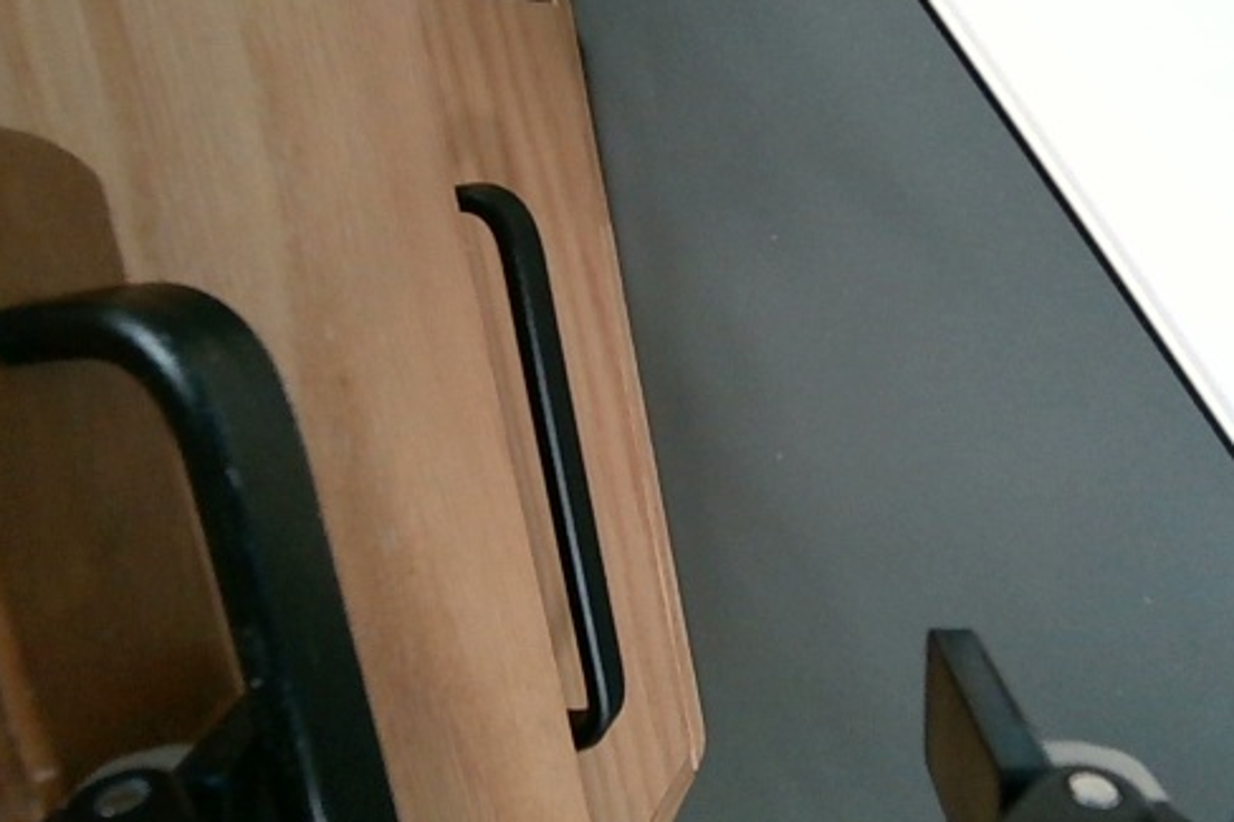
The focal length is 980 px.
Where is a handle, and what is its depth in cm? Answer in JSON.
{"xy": [489, 201], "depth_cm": 26.1}
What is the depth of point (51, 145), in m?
0.14
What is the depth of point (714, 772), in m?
0.45
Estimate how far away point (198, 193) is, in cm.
17.2
